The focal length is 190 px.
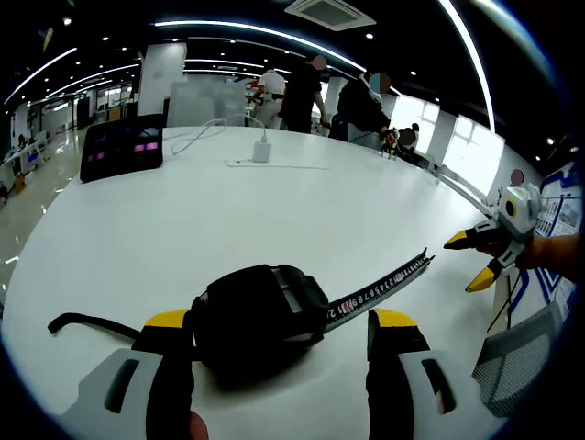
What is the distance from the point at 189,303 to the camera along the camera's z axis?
145 mm

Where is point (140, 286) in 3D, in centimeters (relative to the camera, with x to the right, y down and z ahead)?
(-14.8, 6.4, 13.8)

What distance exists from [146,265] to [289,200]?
250mm

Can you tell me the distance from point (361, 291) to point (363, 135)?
1.419m

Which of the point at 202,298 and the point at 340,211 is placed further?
the point at 340,211

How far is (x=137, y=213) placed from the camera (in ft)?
0.718

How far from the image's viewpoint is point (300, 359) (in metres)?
0.127

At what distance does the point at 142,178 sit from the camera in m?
0.302

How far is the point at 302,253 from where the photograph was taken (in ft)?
0.782

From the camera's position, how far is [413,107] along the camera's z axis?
13.373 ft

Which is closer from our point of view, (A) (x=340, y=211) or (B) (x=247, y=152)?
(A) (x=340, y=211)

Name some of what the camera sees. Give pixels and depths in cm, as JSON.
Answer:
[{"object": "case", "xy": [260, 313], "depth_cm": 7.9}]

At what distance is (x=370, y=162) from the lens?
87.3 cm

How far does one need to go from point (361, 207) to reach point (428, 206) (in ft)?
1.230

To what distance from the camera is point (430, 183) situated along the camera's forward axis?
0.994 metres

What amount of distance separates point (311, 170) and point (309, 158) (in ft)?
0.403

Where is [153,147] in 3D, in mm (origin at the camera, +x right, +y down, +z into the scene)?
(-316, -168, 337)
